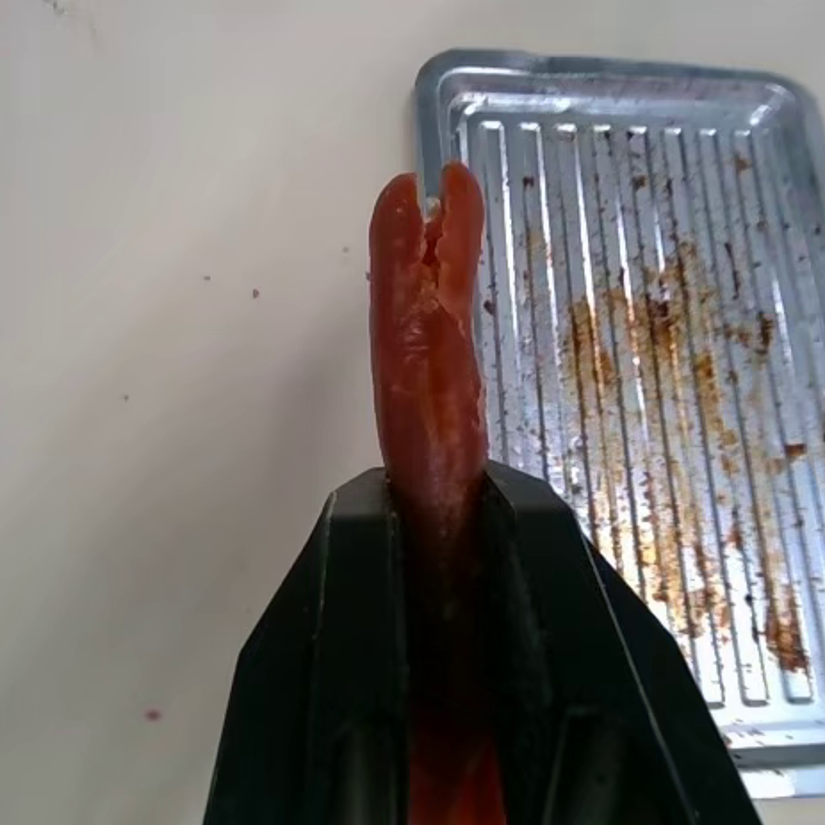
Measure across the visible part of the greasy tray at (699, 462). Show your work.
Actual span ≈ 22.4 cm
Edges: (600, 61), (782, 795)
Span in the image = √((782 − 600)² + (795 − 61)²) = 756 px
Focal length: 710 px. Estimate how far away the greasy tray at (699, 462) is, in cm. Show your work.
Distance = focal length × actual span ÷ span in the image = 710 × 22.4 ÷ 756 = 21.0 cm
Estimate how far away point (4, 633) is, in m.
0.19
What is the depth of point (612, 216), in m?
0.22
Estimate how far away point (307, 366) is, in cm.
21.0
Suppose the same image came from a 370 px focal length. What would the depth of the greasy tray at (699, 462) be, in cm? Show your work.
Distance = focal length × actual span ÷ span in the image = 370 × 22.4 ÷ 756 = 11.0 cm
